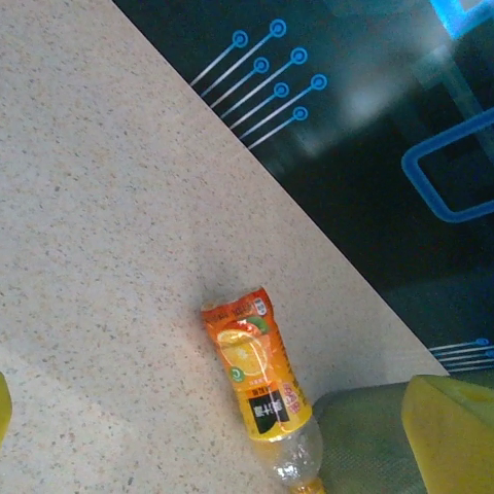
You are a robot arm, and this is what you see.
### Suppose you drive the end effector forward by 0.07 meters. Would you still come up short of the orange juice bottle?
Yes.

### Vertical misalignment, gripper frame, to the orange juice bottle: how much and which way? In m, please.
0.208 meters down.

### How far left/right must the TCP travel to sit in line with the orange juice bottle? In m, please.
0.061 meters to the right.

